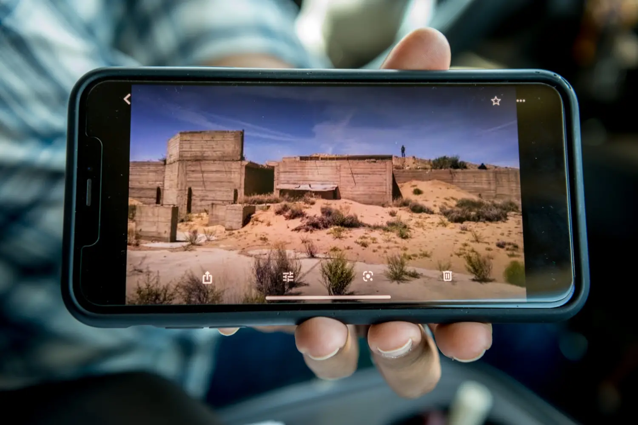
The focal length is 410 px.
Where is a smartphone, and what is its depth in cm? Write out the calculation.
Location: (322, 198)
Opposite edges: (66, 198), (582, 198)
Apparent size = 582 - 66 = 516 px
True size: about 15.7 cm
Depth = focal length * true size / apparent size = 410 * 15.7 / 516 = 12.5 cm
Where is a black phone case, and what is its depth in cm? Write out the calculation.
Location: (371, 312)
Opposite edges: (65, 201), (582, 201)
Apparent size = 582 - 65 = 517 px
True size: about 15.6 cm
Depth = focal length * true size / apparent size = 410 * 15.6 / 517 = 12.4 cm
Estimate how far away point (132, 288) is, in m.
0.124
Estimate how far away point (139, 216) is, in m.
0.124
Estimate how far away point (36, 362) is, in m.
0.161
